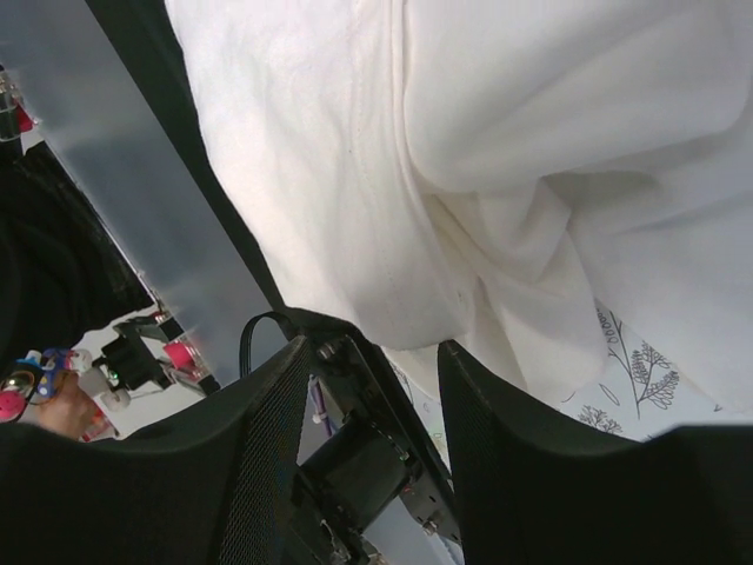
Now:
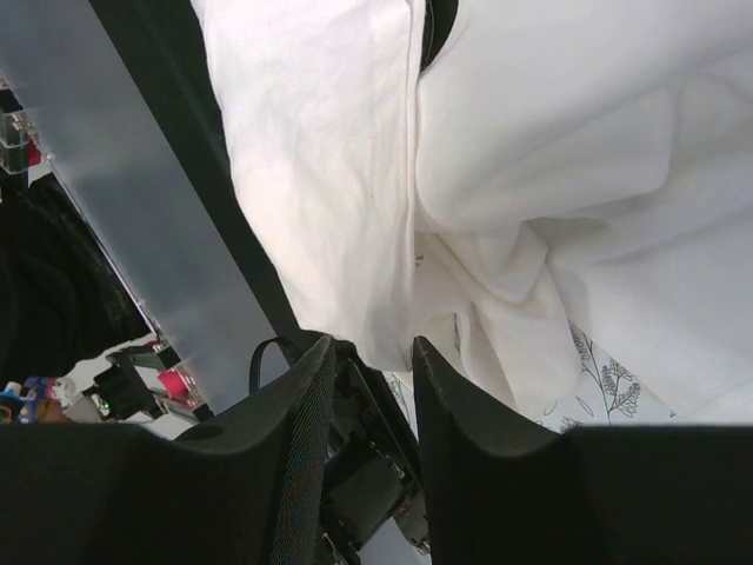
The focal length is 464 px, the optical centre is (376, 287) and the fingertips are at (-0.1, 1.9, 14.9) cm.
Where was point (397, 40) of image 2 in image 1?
out of view
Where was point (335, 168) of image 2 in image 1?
[311, 118]
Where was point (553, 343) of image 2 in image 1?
[575, 324]
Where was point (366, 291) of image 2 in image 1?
[355, 263]
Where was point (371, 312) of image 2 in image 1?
[363, 287]
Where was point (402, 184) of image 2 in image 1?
[389, 134]
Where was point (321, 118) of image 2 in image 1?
[292, 55]
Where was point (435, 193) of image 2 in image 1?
[428, 145]
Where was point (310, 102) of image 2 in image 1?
[278, 37]
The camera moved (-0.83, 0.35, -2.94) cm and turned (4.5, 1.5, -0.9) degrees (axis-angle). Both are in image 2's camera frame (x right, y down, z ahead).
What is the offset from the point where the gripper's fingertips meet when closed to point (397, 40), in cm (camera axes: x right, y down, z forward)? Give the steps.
In image 1: out of view, so can't triangulate
Depth by eye ≈ 15.6 cm
Right of the camera = (x - centre x) · depth / focal length = (397 - 376) · 15.6 / 464 = 0.7 cm
Down from the camera = (y - centre y) · depth / focal length = (40 - 287) · 15.6 / 464 = -8.3 cm
From the fingertips = (right, down, depth) - fingertips = (0.7, -8.3, 15.6) - (-0.1, 1.9, 14.9) = (0.8, -10.2, 0.7) cm
Is that point where the fingertips would close? no
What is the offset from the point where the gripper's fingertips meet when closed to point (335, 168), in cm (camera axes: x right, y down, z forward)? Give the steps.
In image 1: (311, 118)
Lens distortion: small
Corrected for the turn = (311, 118) rotated by (-4.5, -1.5, 0.9) degrees = (303, 157)
Parallax in x = 303 - 335 = -32 px
Pixels from centre = 303 - 376 = -73 px
Depth = (focal length · move right - pixels from centre · move ahead) / parallax = (464 · (-0.83) - (-73) · (-2.94)) / (-32) = (-385.12 - 214.62) / (-32) = -599.74 / (-32) = 18.7 cm
Right of the camera = (x - centre x) · depth / focal length = (335 - 376) · 18.7 / 464 = -1.7 cm
Down from the camera = (y - centre y) · depth / focal length = (168 - 287) · 18.7 / 464 = -4.8 cm
From the fingertips = (right, down, depth) - fingertips = (-1.7, -4.8, 18.7) - (-0.1, 1.9, 14.9) = (-1.6, -6.7, 3.8) cm
Is that point where the fingertips would close? no
